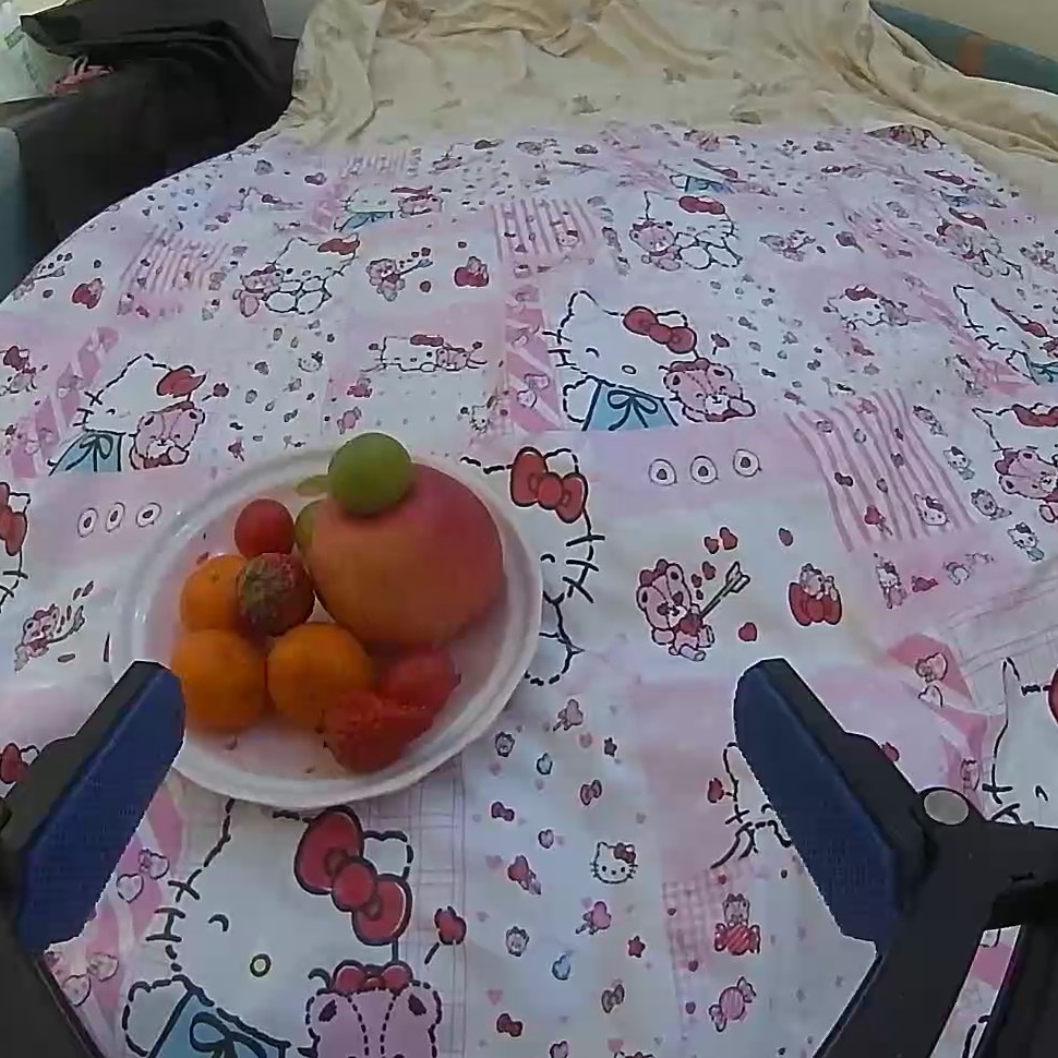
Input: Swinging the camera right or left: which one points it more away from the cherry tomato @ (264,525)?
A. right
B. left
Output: A. right
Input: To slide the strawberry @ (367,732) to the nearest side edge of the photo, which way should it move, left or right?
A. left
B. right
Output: A. left
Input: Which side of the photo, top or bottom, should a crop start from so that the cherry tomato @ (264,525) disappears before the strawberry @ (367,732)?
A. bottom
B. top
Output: B. top
